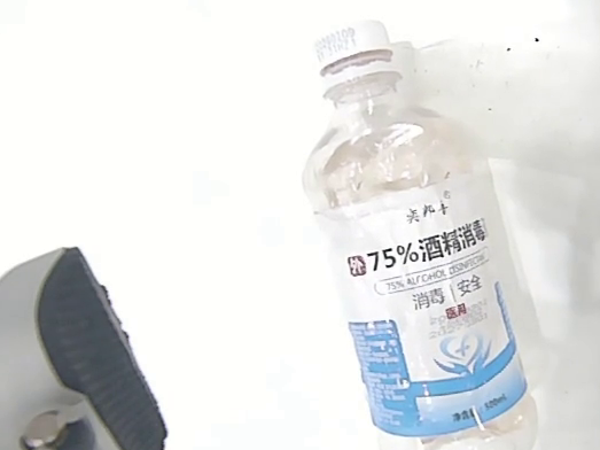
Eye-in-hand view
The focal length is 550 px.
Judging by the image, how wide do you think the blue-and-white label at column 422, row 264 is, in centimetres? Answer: 5.7
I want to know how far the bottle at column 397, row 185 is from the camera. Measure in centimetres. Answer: 18.6
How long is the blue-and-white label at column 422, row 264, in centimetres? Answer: 8.9
